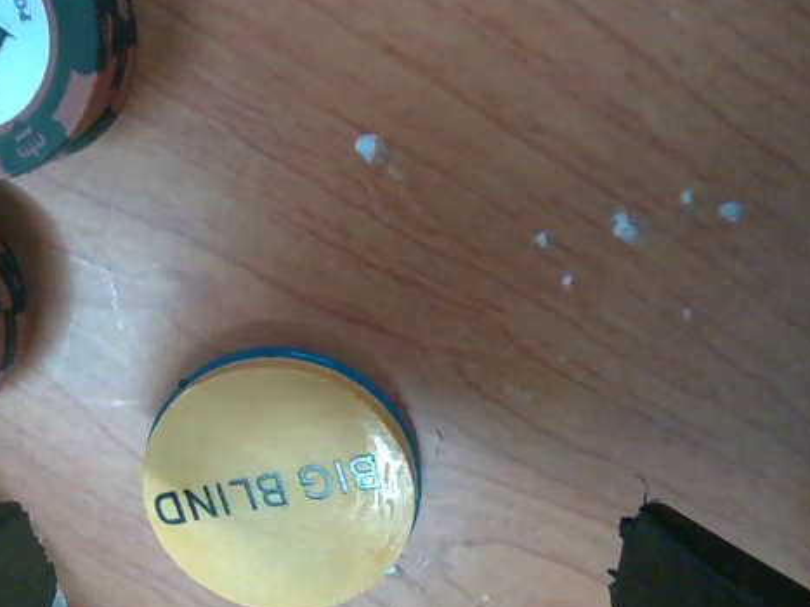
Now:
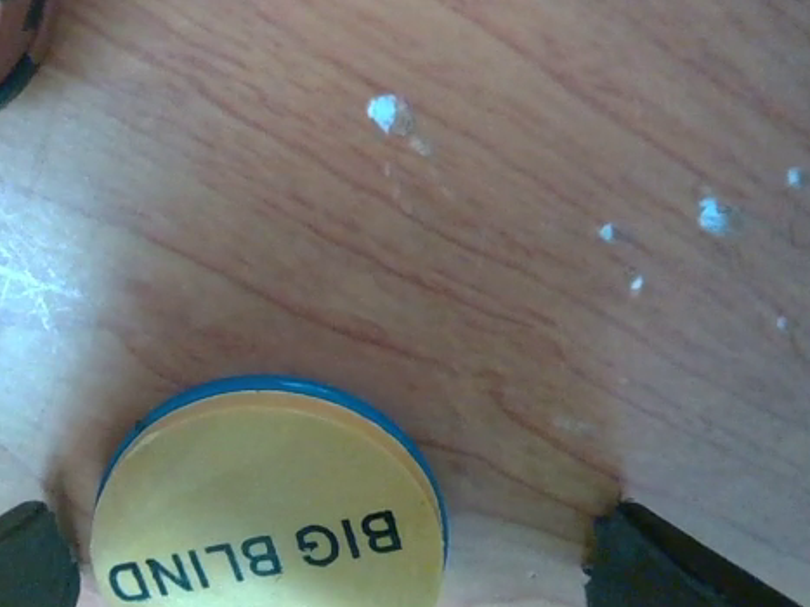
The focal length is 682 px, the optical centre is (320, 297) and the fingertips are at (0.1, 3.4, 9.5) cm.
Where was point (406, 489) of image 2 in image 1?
[384, 439]
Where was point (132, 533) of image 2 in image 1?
[173, 468]
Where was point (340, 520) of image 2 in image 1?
[332, 462]
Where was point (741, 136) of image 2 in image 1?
[643, 165]
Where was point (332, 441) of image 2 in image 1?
[326, 397]
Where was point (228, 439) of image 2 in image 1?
[246, 393]
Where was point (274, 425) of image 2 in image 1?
[281, 385]
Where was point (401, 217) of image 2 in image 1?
[381, 226]
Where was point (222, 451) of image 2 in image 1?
[242, 403]
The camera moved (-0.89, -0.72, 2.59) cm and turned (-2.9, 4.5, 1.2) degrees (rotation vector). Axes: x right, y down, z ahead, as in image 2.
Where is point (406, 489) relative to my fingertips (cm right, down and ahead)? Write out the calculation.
In image 1: (384, 439)
Lens distortion: small
Corrected for the turn = (384, 439) rotated by (2.9, -4.5, -1.2) degrees = (332, 402)
Shift in y = 402 - 489 = -87 px
Pixels from centre = 402 - 297 = 105 px
Depth = (focal length * move down - pixels from centre * move ahead) / shift = (682 * (-0.72) - 105 * 2.59) / (-87) = (-491.04 - 271.95) / (-87) = -762.99 / (-87) = 8.8 cm
Right of the camera = (x - centre x) * depth / focal length = (406 - 320) * 8.8 / 682 = 1.1 cm
Down from the camera = (y - centre y) * depth / focal length = (489 - 297) * 8.8 / 682 = 2.5 cm
From the fingertips = (right, down, depth) - fingertips = (1.1, 2.5, 8.8) - (0.1, 3.4, 9.5) = (1.0, -0.9, -0.7) cm
Between the fingers? maybe
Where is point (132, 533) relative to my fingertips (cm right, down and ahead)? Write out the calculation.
In image 1: (173, 468)
Lens distortion: small
Corrected for the turn = (173, 468) rotated by (2.9, -4.5, -1.2) degrees = (121, 438)
Shift in y = 438 - 533 = -95 px
Pixels from centre = 438 - 297 = 141 px
Depth = (focal length * move down - pixels from centre * move ahead) / shift = (682 * (-0.72) - 141 * 2.59) / (-95) = (-491.04 - 365.19) / (-95) = -856.23 / (-95) = 9.0 cm
Right of the camera = (x - centre x) * depth / focal length = (132 - 320) * 9.0 / 682 = -2.5 cm
Down from the camera = (y - centre y) * depth / focal length = (533 - 297) * 9.0 / 682 = 3.1 cm
From the fingertips = (right, down, depth) - fingertips = (-2.5, 3.1, 9.0) - (0.1, 3.4, 9.5) = (-2.6, -0.3, -0.5) cm
Between the fingers? maybe
